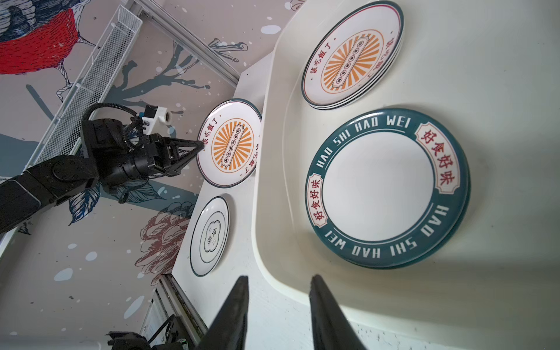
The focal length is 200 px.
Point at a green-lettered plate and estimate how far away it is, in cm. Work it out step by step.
Location: (385, 187)
Edge pixels: (341, 126), (432, 249)
Apparent span = √((432 - 341)² + (249 - 126)²) = 153 px
Physical span ≈ 17.7 cm
Distance = focal length · physical span / apparent span = 200 · 17.7 / 153 = 23.1 cm
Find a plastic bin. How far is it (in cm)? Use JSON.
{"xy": [273, 212], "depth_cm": 28.0}
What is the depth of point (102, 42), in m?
0.536
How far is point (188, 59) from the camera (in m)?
0.704
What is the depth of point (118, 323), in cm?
58.9
